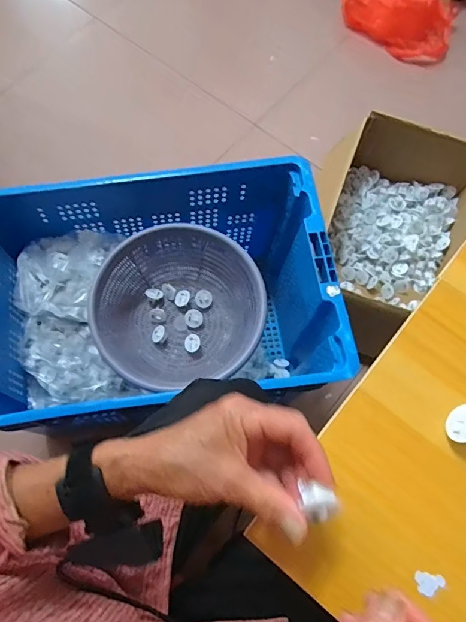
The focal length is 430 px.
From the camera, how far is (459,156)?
1.040 metres

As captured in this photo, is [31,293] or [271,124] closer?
[31,293]

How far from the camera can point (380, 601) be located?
0.824ft

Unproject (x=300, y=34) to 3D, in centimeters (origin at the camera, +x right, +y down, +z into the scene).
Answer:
(18.8, -78.9, 132.6)

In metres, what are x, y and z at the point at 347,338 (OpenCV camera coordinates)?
(0.167, 0.043, 0.646)

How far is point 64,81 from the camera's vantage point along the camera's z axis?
1.289 metres

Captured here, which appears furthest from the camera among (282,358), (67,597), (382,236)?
(382,236)

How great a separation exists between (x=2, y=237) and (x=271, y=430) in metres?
0.649

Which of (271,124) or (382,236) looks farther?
(271,124)

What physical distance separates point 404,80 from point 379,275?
643mm

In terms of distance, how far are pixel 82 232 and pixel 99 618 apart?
656 millimetres

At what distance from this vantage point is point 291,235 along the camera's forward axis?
81.7 centimetres

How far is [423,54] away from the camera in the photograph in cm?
130.9

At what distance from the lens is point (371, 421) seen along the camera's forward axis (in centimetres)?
36.9

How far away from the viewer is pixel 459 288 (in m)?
0.423

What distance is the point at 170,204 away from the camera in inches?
32.00

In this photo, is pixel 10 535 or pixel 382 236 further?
pixel 382 236

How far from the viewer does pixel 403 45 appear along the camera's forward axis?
1.312 m

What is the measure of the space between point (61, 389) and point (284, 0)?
1.348 metres

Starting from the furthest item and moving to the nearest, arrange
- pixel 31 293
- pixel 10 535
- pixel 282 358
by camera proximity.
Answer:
pixel 282 358 → pixel 31 293 → pixel 10 535

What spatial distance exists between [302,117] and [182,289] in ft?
2.227

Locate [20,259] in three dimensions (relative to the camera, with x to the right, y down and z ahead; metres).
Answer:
(-0.380, -0.090, 0.752)

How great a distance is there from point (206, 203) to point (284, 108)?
1.861ft
